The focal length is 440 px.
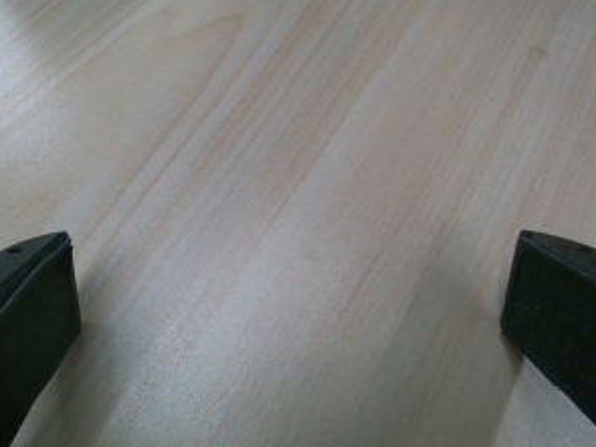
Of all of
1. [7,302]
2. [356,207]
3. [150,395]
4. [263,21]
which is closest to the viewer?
[7,302]

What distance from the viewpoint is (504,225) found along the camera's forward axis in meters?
0.115

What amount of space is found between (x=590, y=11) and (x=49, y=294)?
0.183 m

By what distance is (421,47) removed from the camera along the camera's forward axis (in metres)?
0.141

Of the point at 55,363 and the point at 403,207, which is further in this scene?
the point at 403,207

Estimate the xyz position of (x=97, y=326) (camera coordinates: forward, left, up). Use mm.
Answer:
(93, 44, -23)

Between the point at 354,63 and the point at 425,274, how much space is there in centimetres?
6.8

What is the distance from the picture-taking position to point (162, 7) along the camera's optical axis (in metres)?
0.139

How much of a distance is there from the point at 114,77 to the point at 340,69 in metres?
0.068

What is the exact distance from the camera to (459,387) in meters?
0.097

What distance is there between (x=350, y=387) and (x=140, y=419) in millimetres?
44

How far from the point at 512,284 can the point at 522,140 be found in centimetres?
5.7

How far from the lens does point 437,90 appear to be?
0.134m

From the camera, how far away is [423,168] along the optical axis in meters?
0.120

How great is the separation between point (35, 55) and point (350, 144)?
99 mm

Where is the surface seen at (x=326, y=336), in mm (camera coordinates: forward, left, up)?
(98, -6, -25)

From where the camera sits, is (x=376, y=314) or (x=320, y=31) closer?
(x=376, y=314)

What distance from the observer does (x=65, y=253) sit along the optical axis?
0.076 m

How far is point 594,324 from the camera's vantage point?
0.072 meters

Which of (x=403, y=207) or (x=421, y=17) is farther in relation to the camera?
(x=421, y=17)

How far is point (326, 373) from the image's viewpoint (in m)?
0.095

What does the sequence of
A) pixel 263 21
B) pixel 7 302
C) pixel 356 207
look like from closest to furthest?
pixel 7 302
pixel 356 207
pixel 263 21

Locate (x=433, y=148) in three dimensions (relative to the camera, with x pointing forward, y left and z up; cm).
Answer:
(12.4, -3.6, 2.0)
